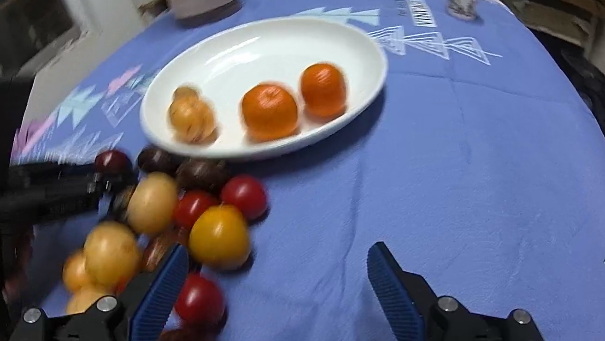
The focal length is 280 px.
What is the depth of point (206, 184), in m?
0.19
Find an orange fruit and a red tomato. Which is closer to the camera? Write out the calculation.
Orange fruit: at (269, 110), depth ≈ 20.6 cm
Red tomato: at (243, 191), depth ≈ 18.3 cm
Comparison: 18.3 < 20.6
Closer: red tomato
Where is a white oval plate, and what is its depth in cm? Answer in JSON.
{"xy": [243, 56], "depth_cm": 35.1}
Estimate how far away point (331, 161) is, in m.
0.22
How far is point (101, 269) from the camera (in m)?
0.15
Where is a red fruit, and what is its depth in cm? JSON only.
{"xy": [195, 201], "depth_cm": 18.3}
